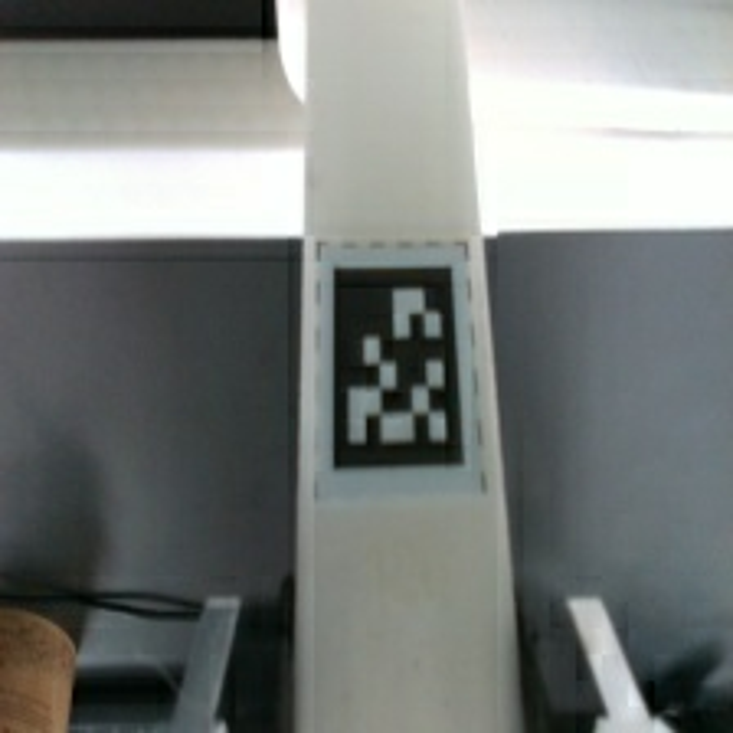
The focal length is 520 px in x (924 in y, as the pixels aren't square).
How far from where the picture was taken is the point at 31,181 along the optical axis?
0.15m

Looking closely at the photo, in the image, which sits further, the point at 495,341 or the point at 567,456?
the point at 567,456

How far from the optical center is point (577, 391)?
25.8cm

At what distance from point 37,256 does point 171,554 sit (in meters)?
0.15

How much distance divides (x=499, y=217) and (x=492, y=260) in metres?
0.05

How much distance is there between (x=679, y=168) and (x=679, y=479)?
0.589ft

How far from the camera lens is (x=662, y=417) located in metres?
0.27

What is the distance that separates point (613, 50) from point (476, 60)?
0.04 metres

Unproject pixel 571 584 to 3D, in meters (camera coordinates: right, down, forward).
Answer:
(0.139, 0.088, 0.361)

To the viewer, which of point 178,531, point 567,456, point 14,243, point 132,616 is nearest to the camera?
point 14,243

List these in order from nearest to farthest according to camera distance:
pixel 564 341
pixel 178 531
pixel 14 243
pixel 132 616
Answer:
pixel 14 243, pixel 564 341, pixel 178 531, pixel 132 616

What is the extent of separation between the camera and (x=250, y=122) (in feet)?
0.51

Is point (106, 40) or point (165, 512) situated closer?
point (106, 40)

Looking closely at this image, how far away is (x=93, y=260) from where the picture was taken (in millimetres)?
213

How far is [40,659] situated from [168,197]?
0.31 m

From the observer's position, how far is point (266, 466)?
0.29 m

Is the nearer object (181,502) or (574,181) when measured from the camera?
(574,181)

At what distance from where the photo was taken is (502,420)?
0.27 meters

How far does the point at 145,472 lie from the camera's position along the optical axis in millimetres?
287

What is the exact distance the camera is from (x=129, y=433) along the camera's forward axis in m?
0.27

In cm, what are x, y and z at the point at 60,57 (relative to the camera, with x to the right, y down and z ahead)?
(-9.9, -5.4, 16.5)

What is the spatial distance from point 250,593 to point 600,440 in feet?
0.77

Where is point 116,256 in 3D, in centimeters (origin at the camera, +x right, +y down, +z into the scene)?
(-10.4, -2.4, 21.2)
